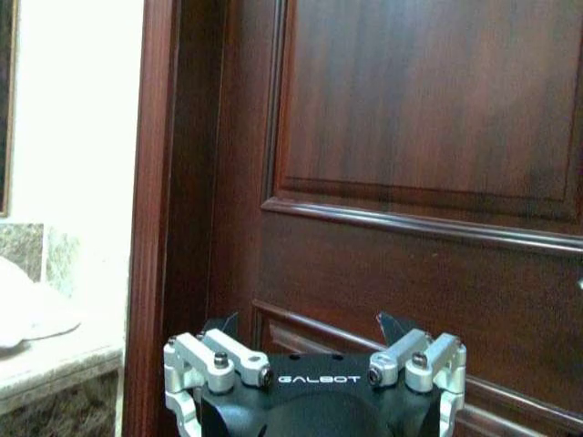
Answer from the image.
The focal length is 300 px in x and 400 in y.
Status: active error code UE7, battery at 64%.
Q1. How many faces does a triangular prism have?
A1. A triangular prism has five faces.

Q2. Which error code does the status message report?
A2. UE7

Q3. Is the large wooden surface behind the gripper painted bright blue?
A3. No, it is a dark reddish-brown.

Q4. Which of these is closer to the viewer: pixel (329, 183) or pixel (116, 309)?
A4. pixel (329, 183)

Q5. How far off is pixel (511, 28) from whoever took this picture?
A5. 35.3 centimetres

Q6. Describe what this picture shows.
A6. A robot gripper with silver jaws is in front of a dark reddish-brown wooden door, with a bright wall and a stone-like ledge holding something white on the left.

Q7. In this picture, how far from the camera is pixel (426, 121)?
A7. 39.7 centimetres

Q8. Less than 20 centimetres between the lens and the door @ (428, 137)? Return a boolean.
A8. false

